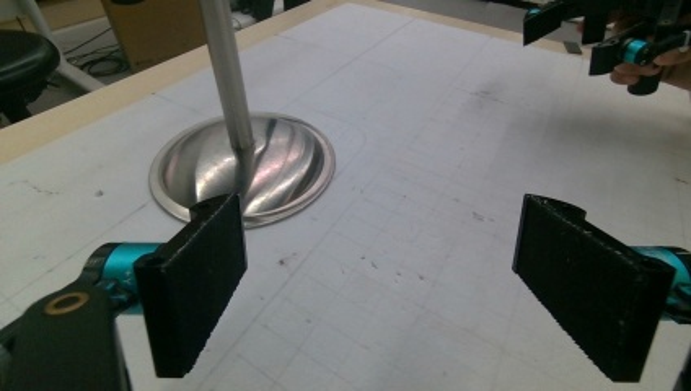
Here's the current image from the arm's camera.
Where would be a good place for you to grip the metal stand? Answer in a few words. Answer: Around its upright pole
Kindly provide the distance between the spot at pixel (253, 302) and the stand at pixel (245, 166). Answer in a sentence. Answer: Measured point to point, the spot at pixel (253, 302) and the stand at pixel (245, 166) are 0.114 meters apart.
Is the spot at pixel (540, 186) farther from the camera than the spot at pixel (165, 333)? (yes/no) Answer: yes
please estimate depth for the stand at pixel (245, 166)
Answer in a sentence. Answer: The distance from the camera to the stand at pixel (245, 166) is 0.278 meters.
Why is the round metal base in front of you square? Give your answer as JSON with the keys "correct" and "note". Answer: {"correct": false, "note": "The metal base is round, not square."}
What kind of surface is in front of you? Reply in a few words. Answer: A white-topped table with faint lines
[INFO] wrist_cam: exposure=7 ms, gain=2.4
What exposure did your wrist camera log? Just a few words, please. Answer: 7 ms
